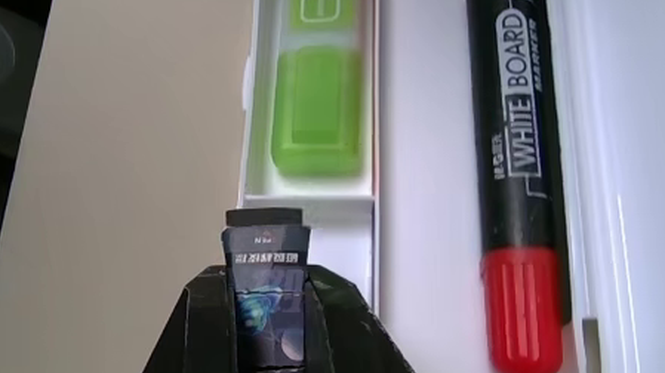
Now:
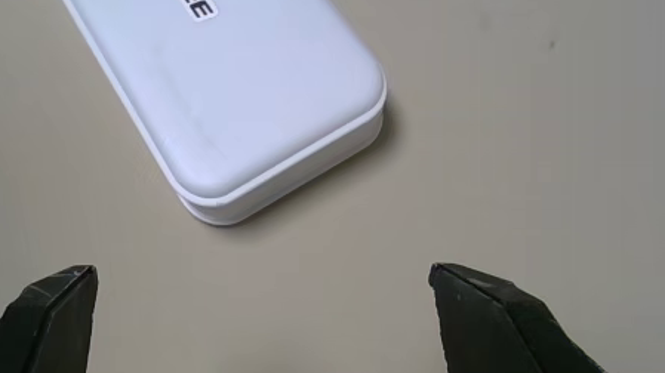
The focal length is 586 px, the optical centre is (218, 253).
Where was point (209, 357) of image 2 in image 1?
out of view
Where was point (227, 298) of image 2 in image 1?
out of view
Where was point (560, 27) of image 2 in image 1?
out of view
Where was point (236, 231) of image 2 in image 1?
out of view
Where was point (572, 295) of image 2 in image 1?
out of view
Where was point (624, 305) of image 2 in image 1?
out of view
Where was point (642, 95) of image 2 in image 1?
out of view
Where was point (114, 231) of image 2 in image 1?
out of view
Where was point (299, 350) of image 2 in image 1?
out of view
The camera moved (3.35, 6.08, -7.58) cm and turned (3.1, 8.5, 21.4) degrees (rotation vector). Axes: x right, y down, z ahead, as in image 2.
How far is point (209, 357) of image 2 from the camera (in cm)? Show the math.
In image 1: out of view, so can't triangulate
Depth by eye ≈ 21.1 cm
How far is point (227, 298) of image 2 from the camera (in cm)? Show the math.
In image 1: out of view, so can't triangulate
Depth by eye ≈ 21.6 cm
